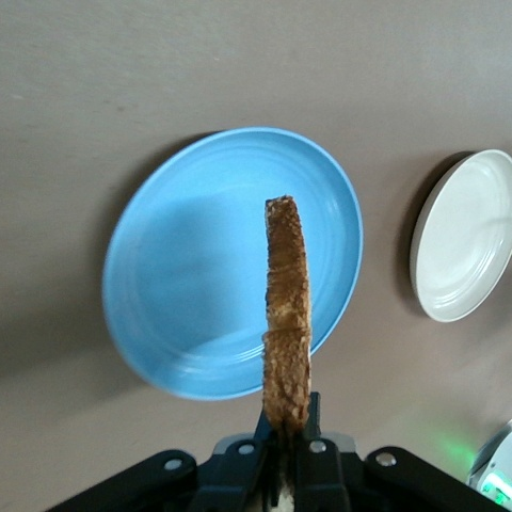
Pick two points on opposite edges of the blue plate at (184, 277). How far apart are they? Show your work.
Physical size ≈ 19.9 cm
Edge pixels: (115, 342), (348, 181)
Size in pixels = √((348 - 115)² + (342 - 181)²) = 283 px
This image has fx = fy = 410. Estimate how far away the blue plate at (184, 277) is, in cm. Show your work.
Depth = focal length · physical size / size in pixels = 410 · 19.9 / 283 = 28.8 cm
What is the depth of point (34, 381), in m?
0.248
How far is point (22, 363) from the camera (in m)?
0.241
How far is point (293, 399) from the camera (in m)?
0.129
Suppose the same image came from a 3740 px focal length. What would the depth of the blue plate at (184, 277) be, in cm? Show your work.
Depth = focal length · physical size / size in pixels = 3740 · 19.9 / 283 = 263.0 cm
